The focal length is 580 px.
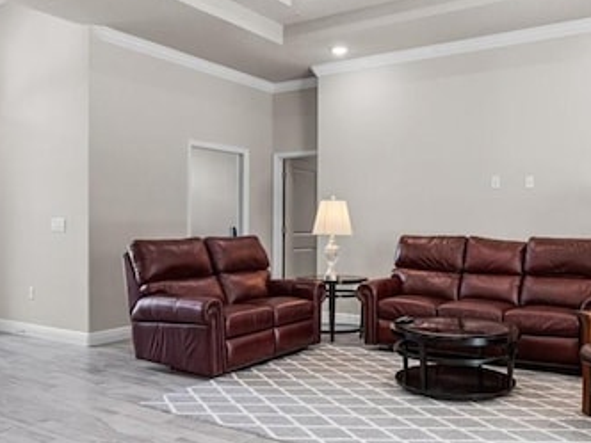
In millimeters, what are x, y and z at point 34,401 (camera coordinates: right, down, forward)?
(-1652, 1152, 3779)

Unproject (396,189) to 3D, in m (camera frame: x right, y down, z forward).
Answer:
(1.11, -0.34, 6.22)

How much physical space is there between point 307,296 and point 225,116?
283cm

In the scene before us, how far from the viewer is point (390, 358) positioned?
482 centimetres

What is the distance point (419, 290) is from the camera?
5.32 metres

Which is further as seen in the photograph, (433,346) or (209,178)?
(209,178)

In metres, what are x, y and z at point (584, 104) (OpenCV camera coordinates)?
(2.65, -1.07, 5.13)

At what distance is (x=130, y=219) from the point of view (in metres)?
5.92

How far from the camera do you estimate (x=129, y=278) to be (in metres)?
4.76

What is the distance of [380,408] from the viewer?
3.46 m

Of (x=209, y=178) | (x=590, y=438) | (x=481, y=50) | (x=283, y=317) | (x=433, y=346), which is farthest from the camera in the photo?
(x=209, y=178)

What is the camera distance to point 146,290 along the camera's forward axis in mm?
4661

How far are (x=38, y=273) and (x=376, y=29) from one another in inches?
163

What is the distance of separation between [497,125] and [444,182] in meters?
0.77

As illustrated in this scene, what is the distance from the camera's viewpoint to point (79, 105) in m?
5.66

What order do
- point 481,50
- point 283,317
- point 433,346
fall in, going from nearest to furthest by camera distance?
point 433,346 < point 283,317 < point 481,50

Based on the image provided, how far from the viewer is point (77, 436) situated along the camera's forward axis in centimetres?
311

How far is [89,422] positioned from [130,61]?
12.5 feet

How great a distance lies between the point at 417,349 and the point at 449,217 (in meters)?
2.34

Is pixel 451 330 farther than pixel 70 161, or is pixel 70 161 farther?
pixel 70 161

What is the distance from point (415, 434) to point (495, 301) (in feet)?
7.27

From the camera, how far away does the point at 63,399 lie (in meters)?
3.80

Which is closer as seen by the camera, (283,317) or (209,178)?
(283,317)
